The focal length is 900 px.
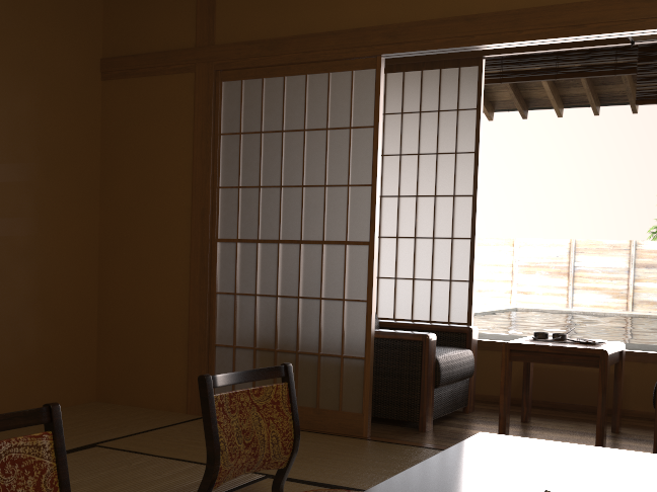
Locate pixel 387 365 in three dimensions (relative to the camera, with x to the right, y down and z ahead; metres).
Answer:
(0.32, 0.66, 4.89)

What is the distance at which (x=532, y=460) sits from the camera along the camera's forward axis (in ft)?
8.42

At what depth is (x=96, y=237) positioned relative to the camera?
17.6 feet

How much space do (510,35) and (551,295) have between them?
26.5 feet

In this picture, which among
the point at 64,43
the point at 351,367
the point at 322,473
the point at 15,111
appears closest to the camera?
the point at 322,473

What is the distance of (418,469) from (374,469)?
5.05ft

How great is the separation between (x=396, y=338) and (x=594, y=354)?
1.01 meters

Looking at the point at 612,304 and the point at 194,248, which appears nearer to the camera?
the point at 194,248

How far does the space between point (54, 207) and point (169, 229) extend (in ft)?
2.17

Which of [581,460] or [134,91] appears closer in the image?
[581,460]

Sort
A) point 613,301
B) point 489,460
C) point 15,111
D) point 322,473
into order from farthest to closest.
1. point 613,301
2. point 15,111
3. point 322,473
4. point 489,460

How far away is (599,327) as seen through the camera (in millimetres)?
8530

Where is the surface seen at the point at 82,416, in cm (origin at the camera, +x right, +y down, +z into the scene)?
(-136, 94, 485)

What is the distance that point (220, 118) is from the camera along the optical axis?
504 cm

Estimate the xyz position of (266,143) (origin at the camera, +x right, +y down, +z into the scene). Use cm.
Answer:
(-61, -100, 881)

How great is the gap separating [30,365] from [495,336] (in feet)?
11.3

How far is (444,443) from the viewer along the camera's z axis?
451 cm

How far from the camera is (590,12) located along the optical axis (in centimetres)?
412

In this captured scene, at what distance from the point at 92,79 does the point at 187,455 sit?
2.46m

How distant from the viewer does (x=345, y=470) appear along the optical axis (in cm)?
384

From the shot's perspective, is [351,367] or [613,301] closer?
[351,367]

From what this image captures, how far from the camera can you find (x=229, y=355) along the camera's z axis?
873 centimetres

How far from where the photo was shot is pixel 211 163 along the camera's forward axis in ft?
16.5
